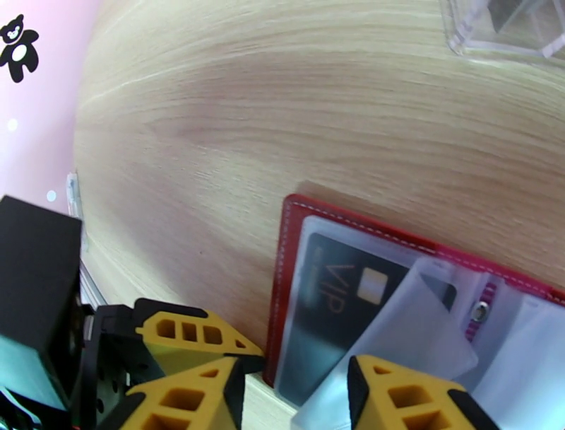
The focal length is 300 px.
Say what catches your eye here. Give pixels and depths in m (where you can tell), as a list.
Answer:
- clear pocket leaf (417, 325)
- wooden table (282, 105): 0.114 m
- clear plastic rack (508, 29)

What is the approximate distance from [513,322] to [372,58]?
0.321 feet

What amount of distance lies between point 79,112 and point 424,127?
1.584 ft

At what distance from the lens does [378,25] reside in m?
0.083

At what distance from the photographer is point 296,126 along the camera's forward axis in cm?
11.2

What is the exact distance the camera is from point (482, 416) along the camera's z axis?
0.046m

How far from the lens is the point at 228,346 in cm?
13.3

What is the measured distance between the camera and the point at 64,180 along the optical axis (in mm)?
428

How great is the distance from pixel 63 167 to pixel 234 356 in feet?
1.715

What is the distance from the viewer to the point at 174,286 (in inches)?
7.55

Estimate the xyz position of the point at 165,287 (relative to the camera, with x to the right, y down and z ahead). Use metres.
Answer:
(-0.094, 0.048, 0.202)

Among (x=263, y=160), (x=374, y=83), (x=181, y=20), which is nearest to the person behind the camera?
(x=374, y=83)

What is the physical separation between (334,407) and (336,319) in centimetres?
4.1

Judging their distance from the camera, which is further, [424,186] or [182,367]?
[182,367]

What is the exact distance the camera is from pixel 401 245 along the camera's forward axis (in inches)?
3.51

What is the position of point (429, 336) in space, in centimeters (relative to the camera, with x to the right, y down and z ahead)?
(4.5, 3.7, 8.3)

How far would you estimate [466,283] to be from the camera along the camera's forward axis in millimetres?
77

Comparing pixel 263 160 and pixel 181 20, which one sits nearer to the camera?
pixel 263 160
